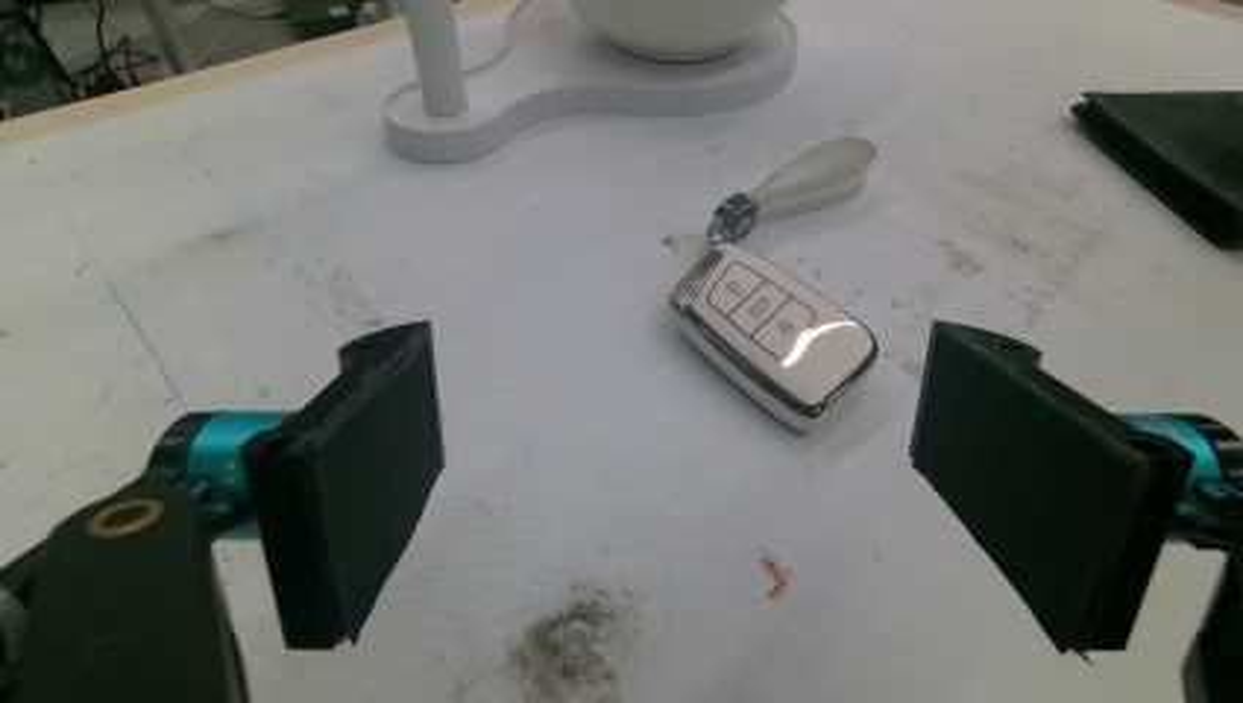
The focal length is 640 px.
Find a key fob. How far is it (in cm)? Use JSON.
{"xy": [778, 338], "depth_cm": 19.7}
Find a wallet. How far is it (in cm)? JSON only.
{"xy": [1168, 133], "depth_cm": 29.7}
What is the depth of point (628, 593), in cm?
16.0
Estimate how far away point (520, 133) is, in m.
0.31
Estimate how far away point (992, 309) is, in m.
0.23
